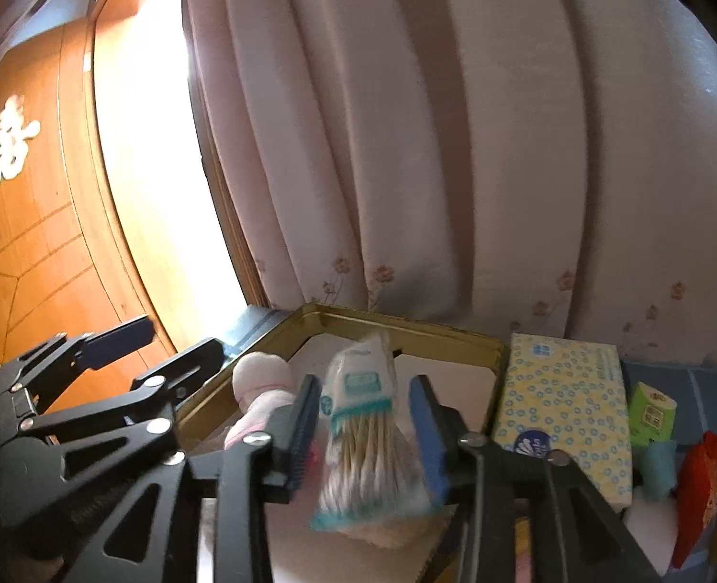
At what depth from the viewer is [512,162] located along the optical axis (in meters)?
0.172

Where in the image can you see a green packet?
(652, 413)

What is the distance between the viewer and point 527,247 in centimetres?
20.3

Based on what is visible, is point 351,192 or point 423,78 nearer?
point 423,78

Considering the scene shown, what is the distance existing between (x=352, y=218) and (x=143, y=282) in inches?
40.52

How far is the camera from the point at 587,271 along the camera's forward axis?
0.192m

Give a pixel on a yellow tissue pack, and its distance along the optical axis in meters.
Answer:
(565, 413), 0.126 meters

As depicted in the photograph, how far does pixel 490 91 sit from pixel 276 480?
0.230 metres

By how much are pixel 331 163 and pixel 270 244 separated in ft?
0.382

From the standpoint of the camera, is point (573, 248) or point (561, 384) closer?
point (561, 384)

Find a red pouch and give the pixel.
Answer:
(699, 485)

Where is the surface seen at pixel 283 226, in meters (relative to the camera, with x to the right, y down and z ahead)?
(-0.075, -0.066, 0.284)

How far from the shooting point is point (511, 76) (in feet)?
0.442

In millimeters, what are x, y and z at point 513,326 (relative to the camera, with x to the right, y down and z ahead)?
(147, 32, 249)

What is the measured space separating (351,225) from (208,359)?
0.620 ft

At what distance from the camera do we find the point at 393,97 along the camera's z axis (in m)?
0.173

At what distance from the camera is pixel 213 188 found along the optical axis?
39.0 cm

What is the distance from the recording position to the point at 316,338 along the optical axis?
0.988ft

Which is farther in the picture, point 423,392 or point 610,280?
point 610,280

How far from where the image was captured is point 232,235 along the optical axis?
42.0cm

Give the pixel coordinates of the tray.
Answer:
[407,324]
